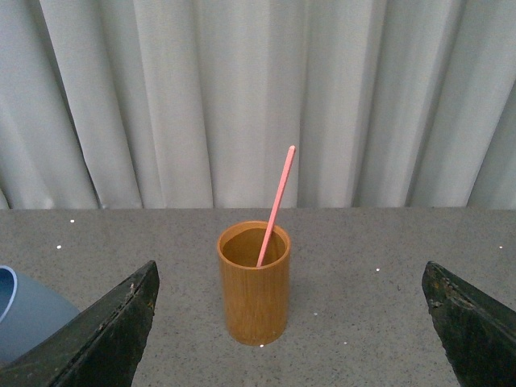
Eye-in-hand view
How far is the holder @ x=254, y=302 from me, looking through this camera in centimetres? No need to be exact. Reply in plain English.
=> Estimated at 34 cm.
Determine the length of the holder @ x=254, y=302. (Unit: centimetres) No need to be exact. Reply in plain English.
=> It's about 15 cm long.
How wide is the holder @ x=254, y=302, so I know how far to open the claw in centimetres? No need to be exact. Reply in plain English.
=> It measures about 7 cm.
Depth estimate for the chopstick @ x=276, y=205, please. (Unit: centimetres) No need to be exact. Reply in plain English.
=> It's roughly 37 cm from the lens.
